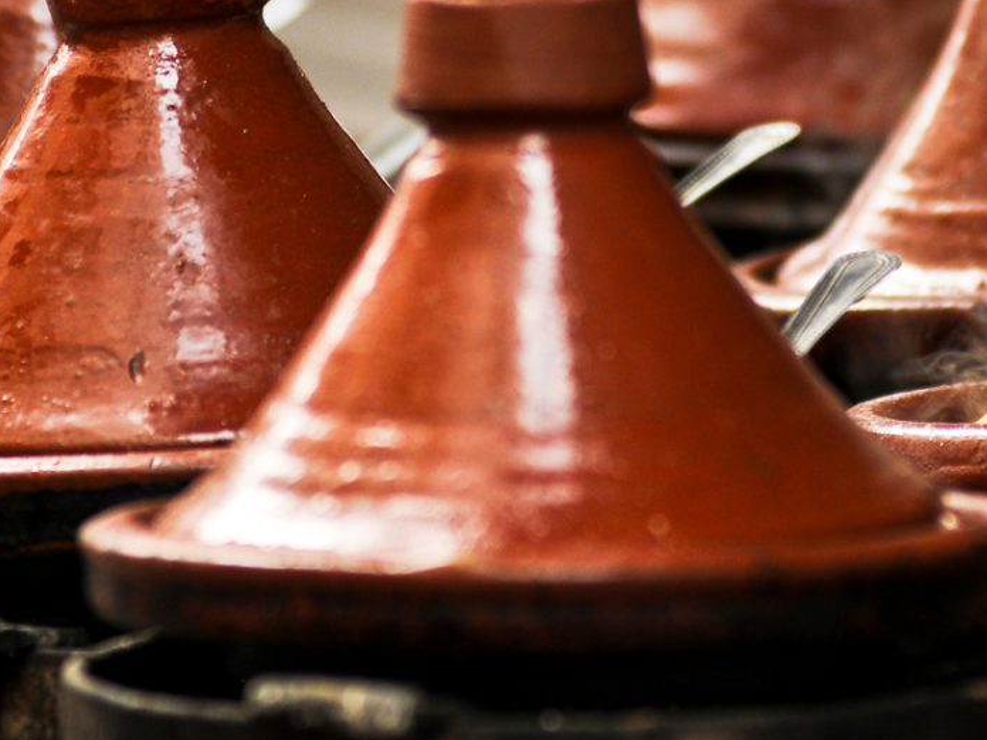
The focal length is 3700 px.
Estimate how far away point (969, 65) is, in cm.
154.5
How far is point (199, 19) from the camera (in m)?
1.22
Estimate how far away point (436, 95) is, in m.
1.01
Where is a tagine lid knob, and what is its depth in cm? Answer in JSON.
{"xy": [521, 48], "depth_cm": 100.1}
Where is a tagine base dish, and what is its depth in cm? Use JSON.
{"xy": [576, 604], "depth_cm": 92.7}
